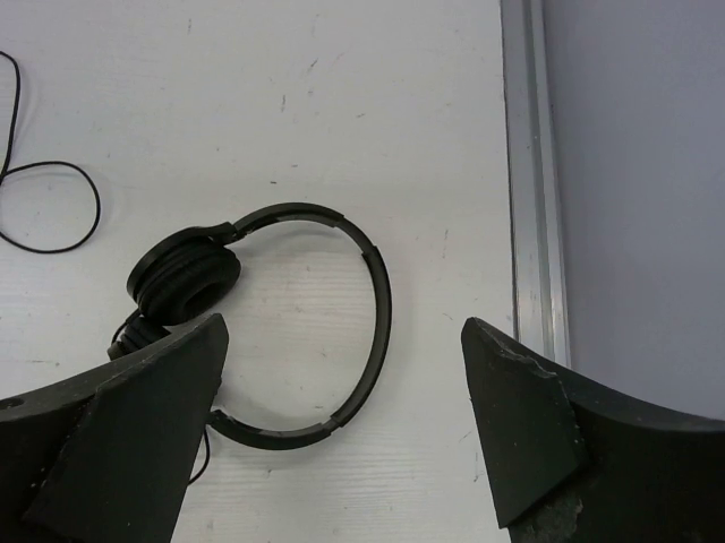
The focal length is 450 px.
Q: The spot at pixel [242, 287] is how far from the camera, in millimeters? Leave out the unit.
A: 330
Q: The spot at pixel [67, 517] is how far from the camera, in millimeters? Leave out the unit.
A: 72
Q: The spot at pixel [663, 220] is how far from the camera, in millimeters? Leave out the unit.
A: 288
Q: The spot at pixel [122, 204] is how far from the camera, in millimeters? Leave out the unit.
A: 333
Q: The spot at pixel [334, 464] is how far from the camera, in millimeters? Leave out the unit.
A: 314
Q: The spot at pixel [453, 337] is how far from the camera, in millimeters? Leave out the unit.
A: 339
